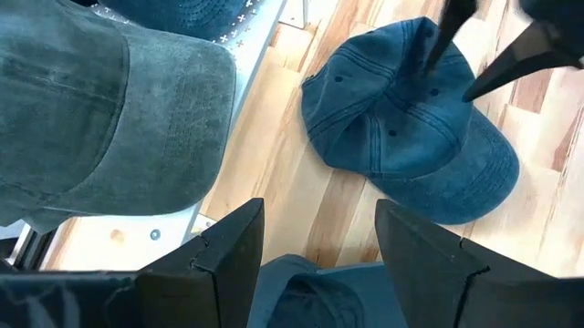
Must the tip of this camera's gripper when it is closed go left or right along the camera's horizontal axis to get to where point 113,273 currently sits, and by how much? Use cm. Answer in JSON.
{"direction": "left", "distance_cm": 3.2}

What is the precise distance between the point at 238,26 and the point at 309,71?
0.16 m

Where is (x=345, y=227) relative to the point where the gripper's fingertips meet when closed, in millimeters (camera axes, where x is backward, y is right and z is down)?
(-261, 54, 57)

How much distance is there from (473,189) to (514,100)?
14.3cm

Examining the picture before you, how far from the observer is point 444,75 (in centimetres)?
34.6

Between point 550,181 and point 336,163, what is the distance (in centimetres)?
27.0

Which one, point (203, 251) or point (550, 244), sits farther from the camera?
point (550, 244)

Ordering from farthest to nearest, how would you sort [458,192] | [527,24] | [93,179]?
1. [527,24]
2. [458,192]
3. [93,179]

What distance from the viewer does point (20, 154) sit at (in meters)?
0.18

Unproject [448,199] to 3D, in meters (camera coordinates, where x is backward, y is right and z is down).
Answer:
(-0.341, 0.179, 0.039)

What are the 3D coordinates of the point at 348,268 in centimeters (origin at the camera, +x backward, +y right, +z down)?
(-30.2, 5.5, 10.4)

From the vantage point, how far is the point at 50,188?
20.9 cm

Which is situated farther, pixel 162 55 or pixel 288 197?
pixel 288 197

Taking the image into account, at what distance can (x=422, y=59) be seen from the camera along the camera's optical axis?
343 millimetres

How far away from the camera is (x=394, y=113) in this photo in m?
0.34

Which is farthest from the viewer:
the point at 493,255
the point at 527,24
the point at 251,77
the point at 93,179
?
the point at 527,24

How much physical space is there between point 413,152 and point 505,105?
165 millimetres

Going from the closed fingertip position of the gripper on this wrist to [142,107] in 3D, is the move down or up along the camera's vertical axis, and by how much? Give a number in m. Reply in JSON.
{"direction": "up", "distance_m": 0.060}

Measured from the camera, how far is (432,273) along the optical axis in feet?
0.23

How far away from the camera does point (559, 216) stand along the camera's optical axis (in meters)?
0.35

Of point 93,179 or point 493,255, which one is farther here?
point 93,179

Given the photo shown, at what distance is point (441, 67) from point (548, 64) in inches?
5.82

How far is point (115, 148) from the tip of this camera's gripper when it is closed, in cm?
17.0

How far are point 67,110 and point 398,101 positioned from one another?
0.32 m

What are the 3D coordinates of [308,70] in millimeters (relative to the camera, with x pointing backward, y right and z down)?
(-402, 20, -131)

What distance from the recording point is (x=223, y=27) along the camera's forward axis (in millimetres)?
254

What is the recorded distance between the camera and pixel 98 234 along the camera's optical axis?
1.267ft
